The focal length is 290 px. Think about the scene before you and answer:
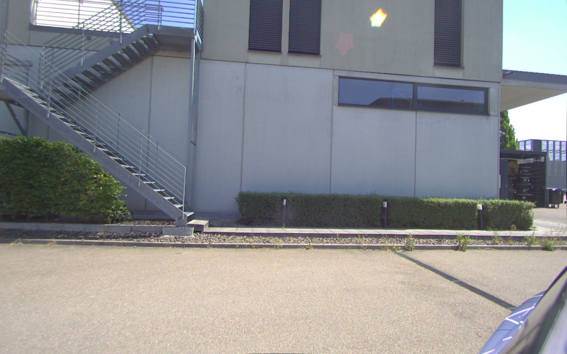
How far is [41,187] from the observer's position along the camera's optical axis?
6482 millimetres

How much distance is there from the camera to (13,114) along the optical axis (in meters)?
8.05

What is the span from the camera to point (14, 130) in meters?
8.61

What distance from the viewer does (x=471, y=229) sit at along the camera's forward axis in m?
8.24

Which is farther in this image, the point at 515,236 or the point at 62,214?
the point at 515,236

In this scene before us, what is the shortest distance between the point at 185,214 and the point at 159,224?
0.70 metres

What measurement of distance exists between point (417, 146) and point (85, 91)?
33.1ft

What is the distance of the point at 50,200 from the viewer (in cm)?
653

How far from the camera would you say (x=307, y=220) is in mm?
8156

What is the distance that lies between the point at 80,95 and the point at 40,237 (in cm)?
357

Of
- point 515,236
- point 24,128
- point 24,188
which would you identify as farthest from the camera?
point 24,128

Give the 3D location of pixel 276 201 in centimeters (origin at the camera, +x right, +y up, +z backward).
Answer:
(-7, -74, -807)

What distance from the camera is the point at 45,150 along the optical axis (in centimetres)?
643

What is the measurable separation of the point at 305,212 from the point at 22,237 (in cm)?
641

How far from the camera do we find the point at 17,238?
5999 mm

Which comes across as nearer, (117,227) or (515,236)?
(117,227)

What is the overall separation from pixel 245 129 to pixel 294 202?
111 inches

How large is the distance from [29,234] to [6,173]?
4.67 ft

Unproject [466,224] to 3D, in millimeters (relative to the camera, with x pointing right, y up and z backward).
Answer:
(5469, -1443, -8604)

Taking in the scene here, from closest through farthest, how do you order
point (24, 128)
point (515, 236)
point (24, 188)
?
1. point (24, 188)
2. point (515, 236)
3. point (24, 128)

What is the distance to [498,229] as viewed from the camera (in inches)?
326

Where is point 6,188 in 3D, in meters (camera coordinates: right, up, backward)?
(-6.40, -0.34, -6.86)

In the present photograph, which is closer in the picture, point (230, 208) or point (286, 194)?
point (286, 194)
